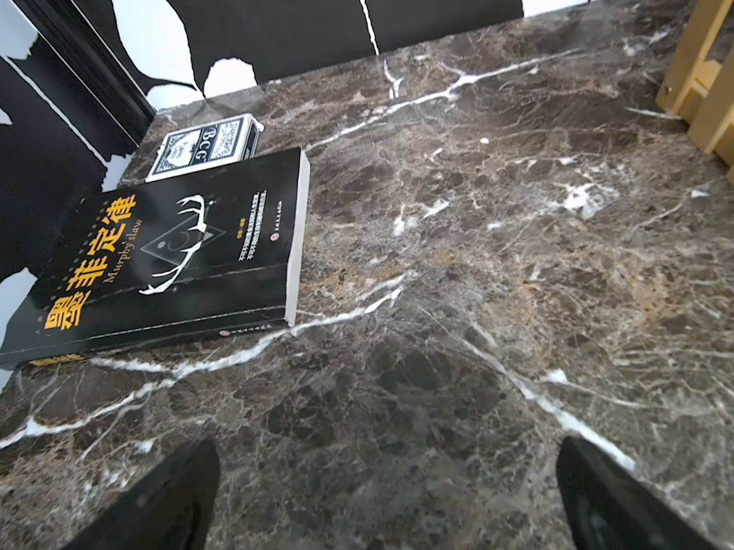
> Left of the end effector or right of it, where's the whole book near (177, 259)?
left
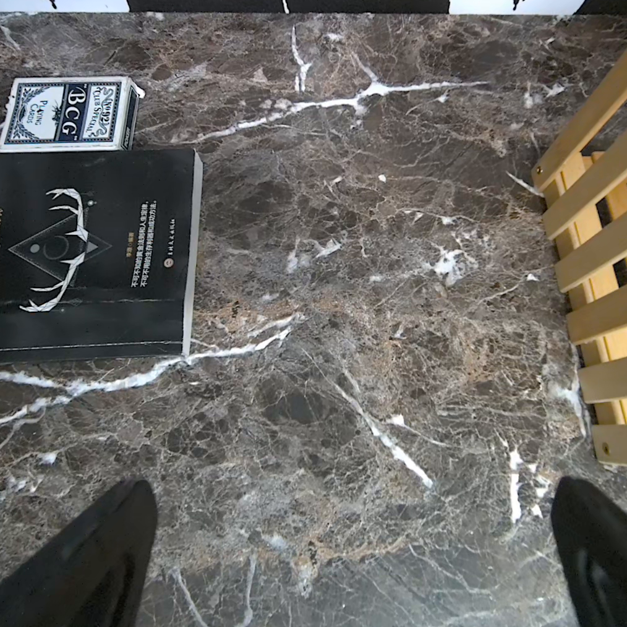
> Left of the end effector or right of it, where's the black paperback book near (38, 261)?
left
